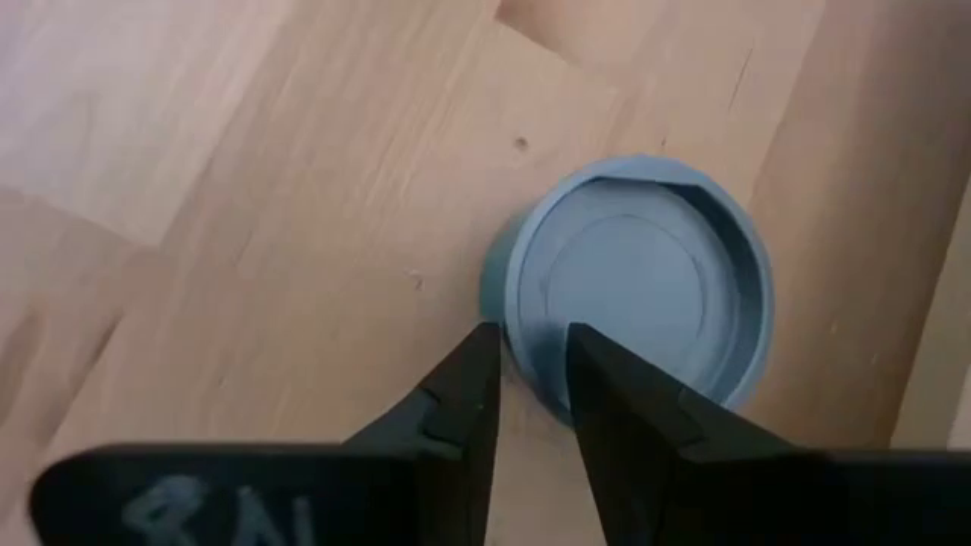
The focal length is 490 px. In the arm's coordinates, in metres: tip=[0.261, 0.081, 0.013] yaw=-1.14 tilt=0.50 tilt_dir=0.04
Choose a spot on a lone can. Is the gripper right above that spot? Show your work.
Lone can: at (637, 281)
Spot straight below the gripper: (531, 354)
Error right in the image: about 0.026 m
Error up in the image: about 0.017 m
Image right, in the arm's axes = (cos(yaw), sin(yaw)) = (cos(-1.14), sin(-1.14)) = (0.418, -0.909)
Image up, in the arm's axes = (-sin(yaw), cos(yaw)) = (0.909, 0.418)
Move = error right * image right + error up * image up = 0.026 * (0.418, -0.909) + 0.017 * (0.909, 0.418) = (0.026, -0.017) m
Target = tip + move = (0.261, 0.081) + (0.026, -0.017) = (0.287, 0.064) m
Distance to move = sqrt(0.026^2 + (-0.017)^2) = 0.031 m
Lined up (within 0.02 m)? 0.031 >= 0.02, so no
